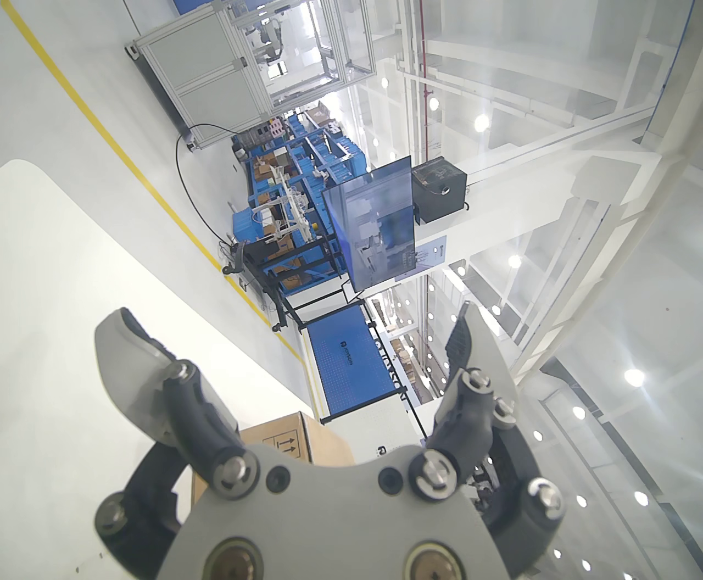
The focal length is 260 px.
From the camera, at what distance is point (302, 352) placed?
3914mm

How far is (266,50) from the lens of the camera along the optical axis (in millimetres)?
2842

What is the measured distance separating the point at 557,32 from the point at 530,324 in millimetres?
4300

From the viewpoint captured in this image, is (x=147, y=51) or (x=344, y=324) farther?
(x=344, y=324)

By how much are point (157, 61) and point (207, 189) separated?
3.654ft

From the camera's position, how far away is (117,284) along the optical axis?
320 millimetres

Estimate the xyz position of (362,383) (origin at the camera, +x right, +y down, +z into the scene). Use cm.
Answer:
(33.9, 116.5, 345.8)

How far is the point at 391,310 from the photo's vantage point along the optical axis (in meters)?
5.91

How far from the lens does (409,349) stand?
6.01 metres

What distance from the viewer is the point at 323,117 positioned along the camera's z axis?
4.97 m

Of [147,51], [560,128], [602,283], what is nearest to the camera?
[147,51]

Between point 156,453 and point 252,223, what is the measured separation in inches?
118.77

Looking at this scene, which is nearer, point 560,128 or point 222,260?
point 222,260

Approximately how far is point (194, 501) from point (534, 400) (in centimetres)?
685.7

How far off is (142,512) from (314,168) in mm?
4510

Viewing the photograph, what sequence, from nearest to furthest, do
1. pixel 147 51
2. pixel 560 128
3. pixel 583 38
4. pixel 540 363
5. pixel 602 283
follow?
pixel 147 51 < pixel 583 38 < pixel 560 128 < pixel 602 283 < pixel 540 363

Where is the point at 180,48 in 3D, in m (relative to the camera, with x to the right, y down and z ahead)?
(-1.342, -2.122, 2.098)

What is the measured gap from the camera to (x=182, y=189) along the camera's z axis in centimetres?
212.6

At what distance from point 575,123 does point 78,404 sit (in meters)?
5.12

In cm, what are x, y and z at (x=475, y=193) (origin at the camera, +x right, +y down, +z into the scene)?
(188.8, -137.8, 351.2)

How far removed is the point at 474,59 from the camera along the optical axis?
3.61 metres

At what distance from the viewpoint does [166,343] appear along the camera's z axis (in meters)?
0.38
